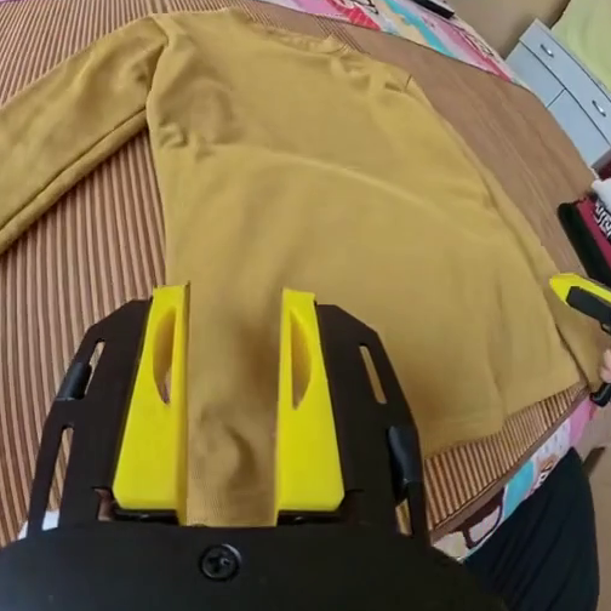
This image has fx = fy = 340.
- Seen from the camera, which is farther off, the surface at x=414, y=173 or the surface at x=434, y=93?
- the surface at x=434, y=93
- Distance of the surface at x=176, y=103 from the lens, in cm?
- roughly 35.8 centimeters
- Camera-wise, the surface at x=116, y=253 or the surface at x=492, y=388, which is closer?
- the surface at x=116, y=253
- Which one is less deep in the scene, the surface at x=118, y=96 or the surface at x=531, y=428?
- the surface at x=118, y=96
